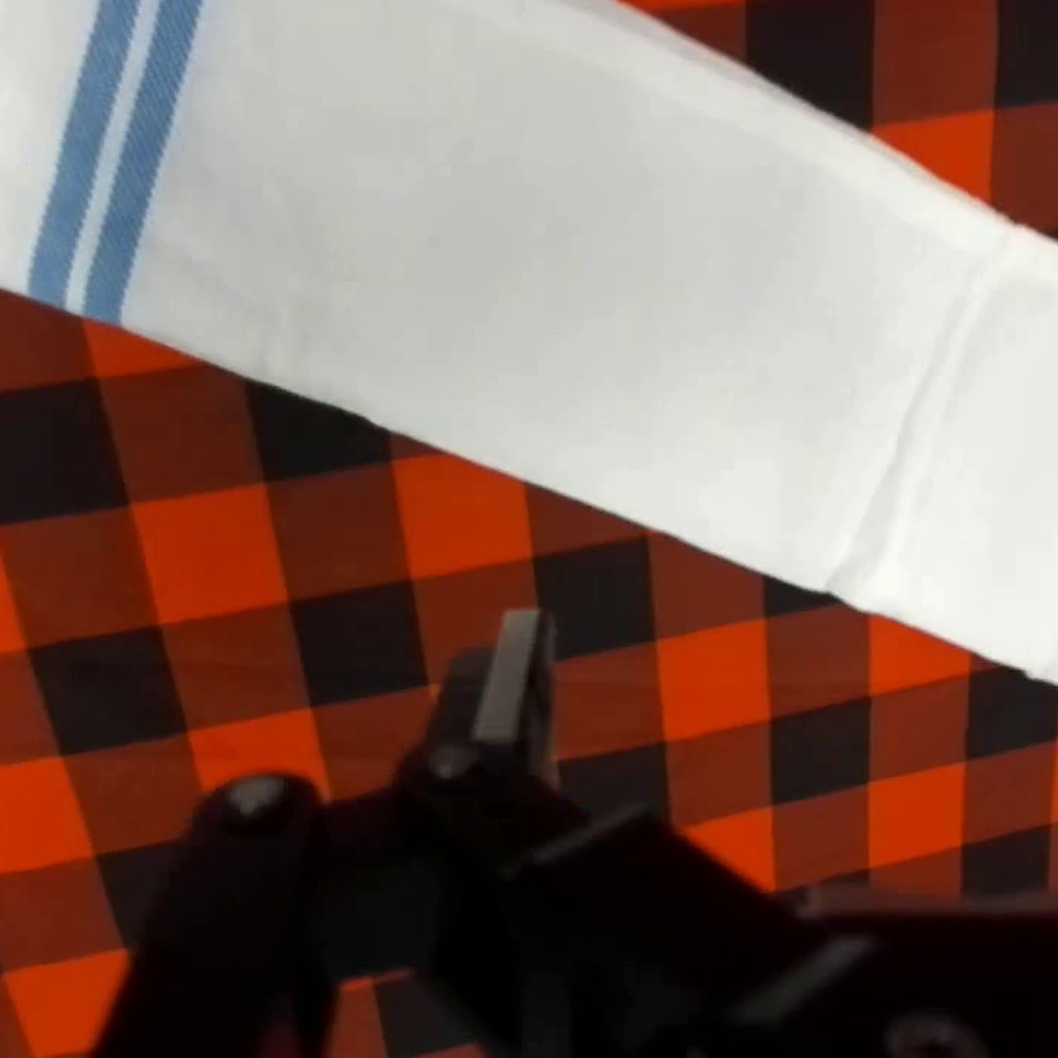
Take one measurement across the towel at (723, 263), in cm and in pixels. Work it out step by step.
Actual span: about 14.0 cm
Edges: (628, 518), (786, 96)
Span in pixels = sqrt((786 - 628)^2 + (518 - 96)^2) = 451 px
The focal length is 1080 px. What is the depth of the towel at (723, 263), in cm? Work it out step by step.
Depth = focal length * actual span / span in pixels = 1080 * 14.0 / 451 = 33.5 cm
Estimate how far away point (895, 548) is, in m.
0.382
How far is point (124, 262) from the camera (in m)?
0.305
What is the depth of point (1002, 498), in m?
0.382
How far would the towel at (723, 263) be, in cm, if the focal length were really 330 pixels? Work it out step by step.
Depth = focal length * actual span / span in pixels = 330 * 14.0 / 451 = 10.2 cm
